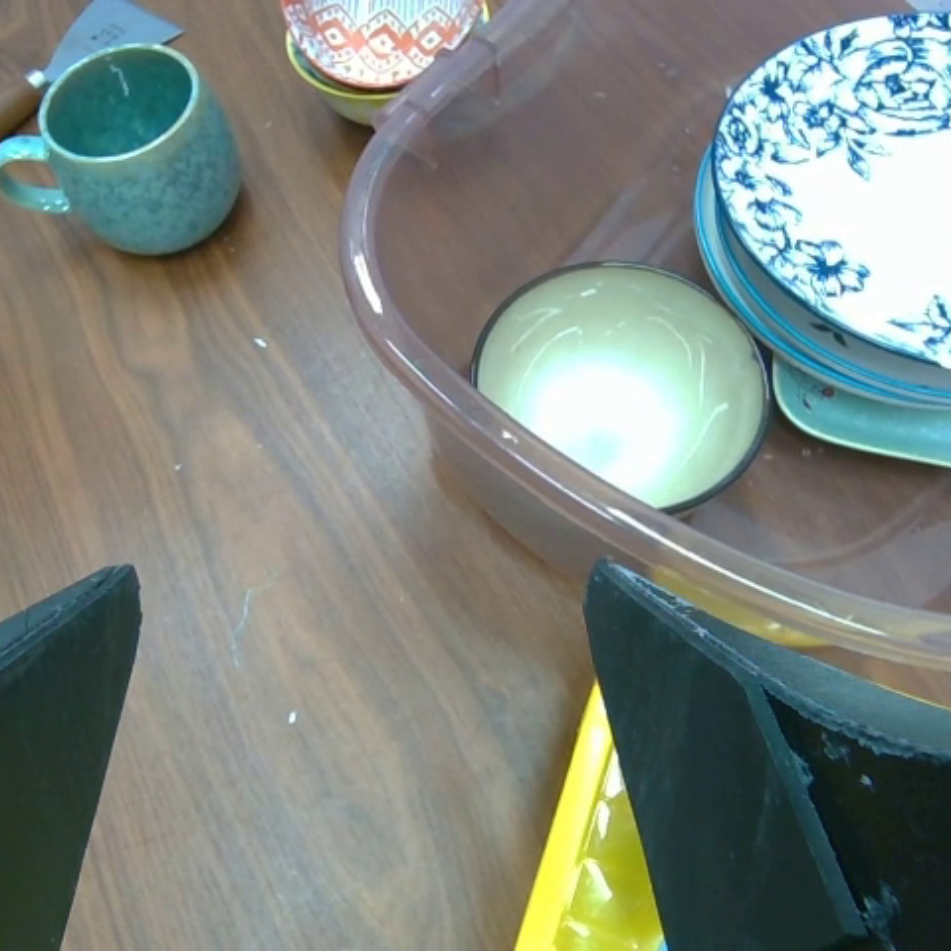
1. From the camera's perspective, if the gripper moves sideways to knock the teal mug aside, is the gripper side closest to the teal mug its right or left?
left
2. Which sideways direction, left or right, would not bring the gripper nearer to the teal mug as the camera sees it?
right
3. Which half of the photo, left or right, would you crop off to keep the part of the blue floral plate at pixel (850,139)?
left
